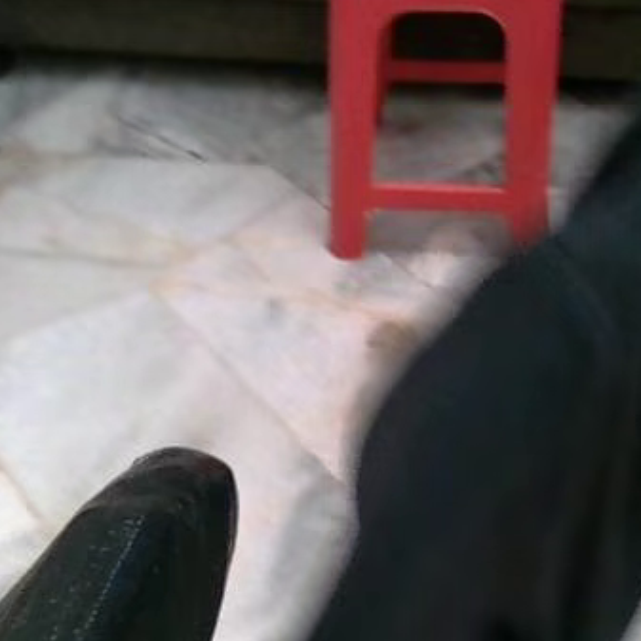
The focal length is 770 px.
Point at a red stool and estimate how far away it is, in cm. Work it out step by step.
Pixel: (356, 50)
Endpoints: (333, 120), (550, 120)
Size in pixels = 550 - 333 = 217 px
Real size: about 29.6 cm
Distance from the camera = focal length * real size / size in pixels = 770 * 29.6 / 217 = 105.0 cm
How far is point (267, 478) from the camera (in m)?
0.994
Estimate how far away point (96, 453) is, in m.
1.020
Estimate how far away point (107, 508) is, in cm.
7.7
